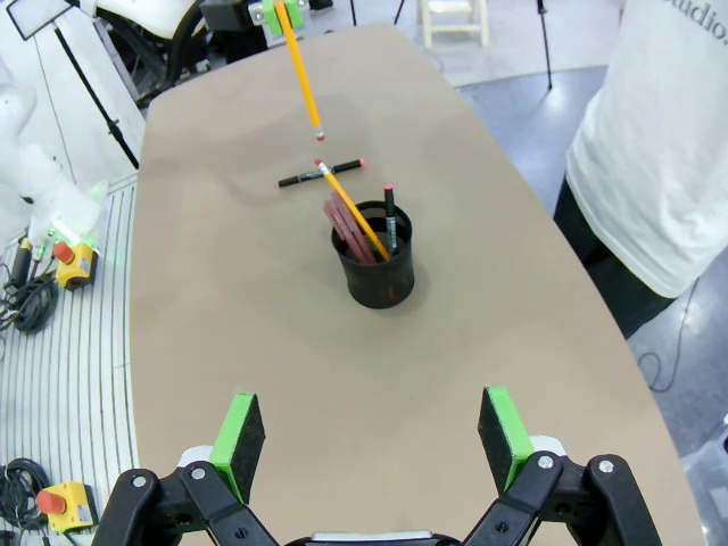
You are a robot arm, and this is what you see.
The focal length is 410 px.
<question>Compute the depth of the pen holder at x=377, y=280 in camera coordinates. In inches, please. No need to be exact.</question>
<answer>roughly 17 inches</answer>
<question>Compute the depth of the spot at x=609, y=165 in camera coordinates. In inches, please. No need to be exact.</question>
<answer>roughly 21 inches</answer>
<question>Compute the depth of the spot at x=439, y=466 in camera coordinates. In inches, please. No need to be exact.</question>
<answer>roughly 15 inches</answer>
<question>Compute the depth of the spot at x=193, y=458 in camera coordinates. In inches, please. No need to be exact.</question>
<answer>roughly 4 inches</answer>
